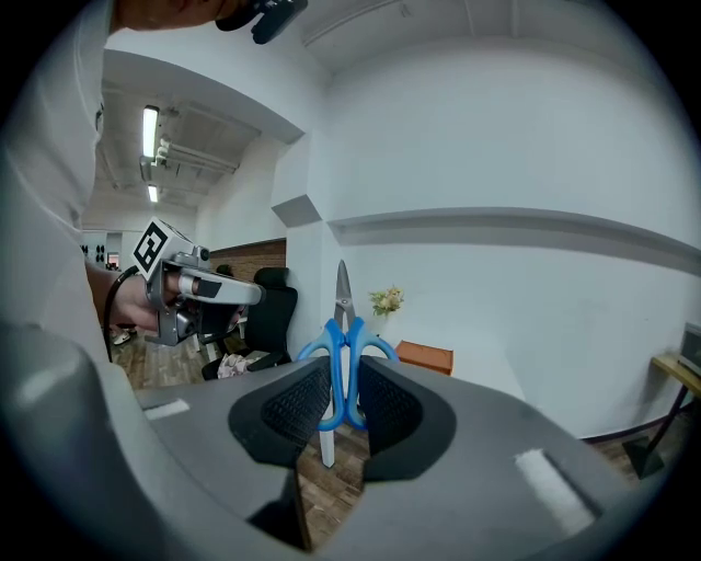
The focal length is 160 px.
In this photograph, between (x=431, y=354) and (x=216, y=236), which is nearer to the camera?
(x=431, y=354)

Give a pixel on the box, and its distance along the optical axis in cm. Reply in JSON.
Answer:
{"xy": [426, 356], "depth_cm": 61.7}

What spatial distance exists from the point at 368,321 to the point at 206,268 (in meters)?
1.04

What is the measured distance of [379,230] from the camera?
1057 millimetres

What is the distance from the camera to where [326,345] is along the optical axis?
12.0 centimetres

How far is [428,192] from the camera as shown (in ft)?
2.39

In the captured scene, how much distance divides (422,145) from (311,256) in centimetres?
98.2

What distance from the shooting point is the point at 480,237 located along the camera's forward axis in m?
0.73

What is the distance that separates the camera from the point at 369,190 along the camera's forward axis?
2.968 feet

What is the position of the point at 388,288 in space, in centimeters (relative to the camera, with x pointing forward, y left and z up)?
(103.9, -25.1, -7.8)

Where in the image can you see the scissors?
(344, 352)

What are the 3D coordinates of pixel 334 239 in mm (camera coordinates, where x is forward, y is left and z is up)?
(1178, 106, 272)

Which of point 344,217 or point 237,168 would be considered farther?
point 237,168

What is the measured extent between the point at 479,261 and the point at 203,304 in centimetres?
106.0

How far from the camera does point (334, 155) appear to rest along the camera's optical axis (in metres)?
1.03

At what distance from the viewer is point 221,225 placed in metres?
2.51

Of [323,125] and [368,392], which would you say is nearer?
[368,392]

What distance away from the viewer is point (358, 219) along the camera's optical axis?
3.337 feet

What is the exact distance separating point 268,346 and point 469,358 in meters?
1.36
